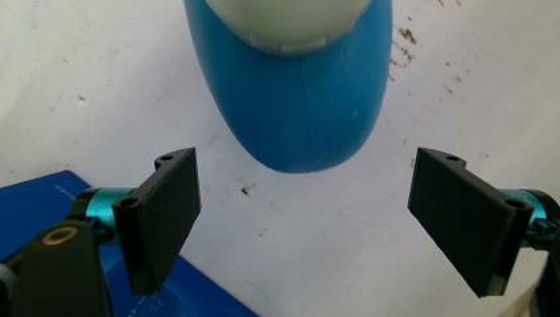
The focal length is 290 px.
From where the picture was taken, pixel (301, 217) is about 25.1 cm away.
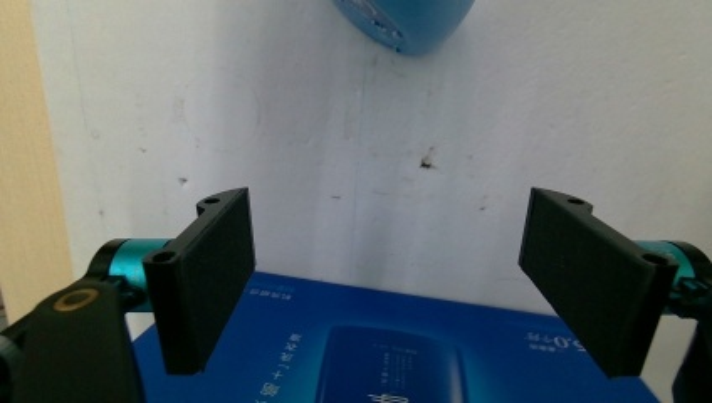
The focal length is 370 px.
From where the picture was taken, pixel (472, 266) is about 22.8 cm away.
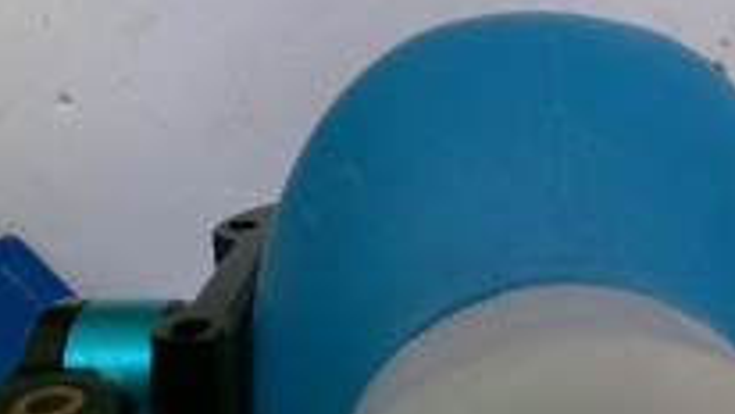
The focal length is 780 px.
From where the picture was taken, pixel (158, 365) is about 8.3 cm away.
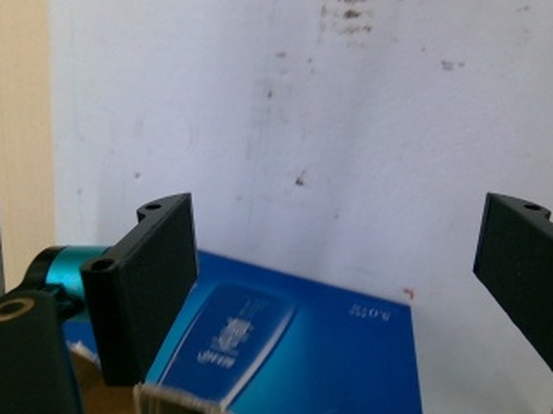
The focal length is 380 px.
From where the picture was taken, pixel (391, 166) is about 29.7 cm away.
